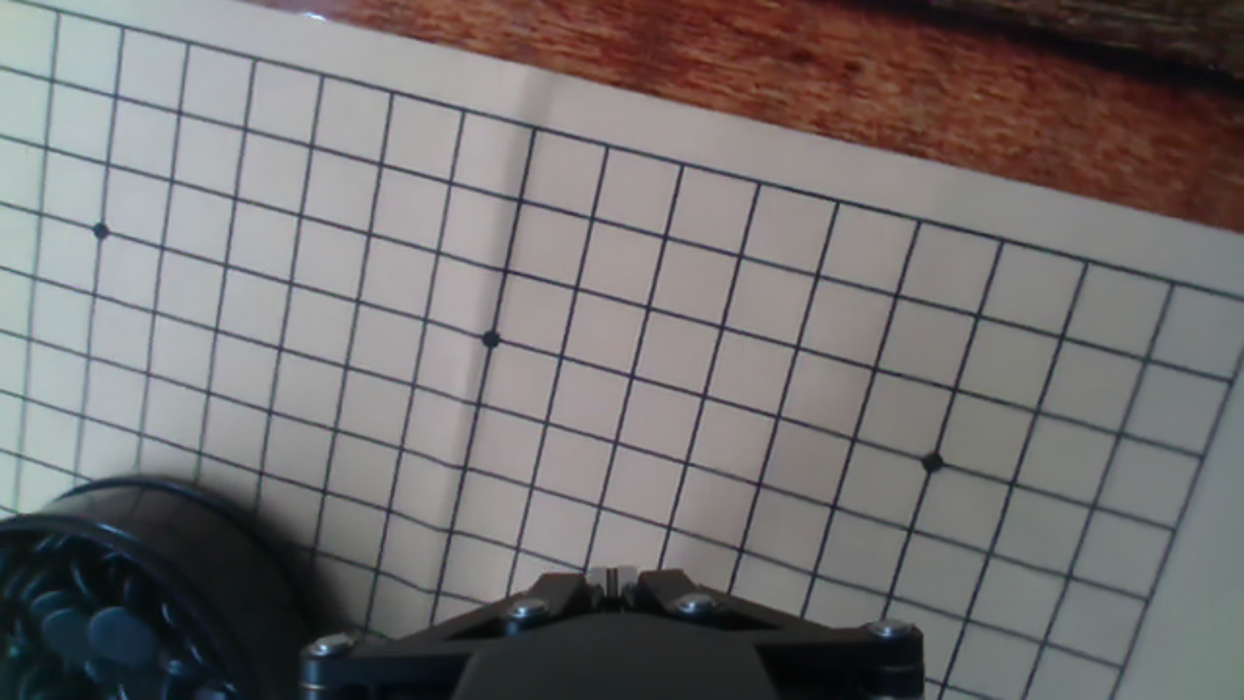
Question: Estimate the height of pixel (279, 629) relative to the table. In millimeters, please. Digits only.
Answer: 30

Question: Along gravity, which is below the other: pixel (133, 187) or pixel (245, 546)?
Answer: pixel (133, 187)

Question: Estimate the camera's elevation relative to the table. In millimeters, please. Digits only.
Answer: 267

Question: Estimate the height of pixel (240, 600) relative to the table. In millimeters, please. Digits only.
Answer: 39

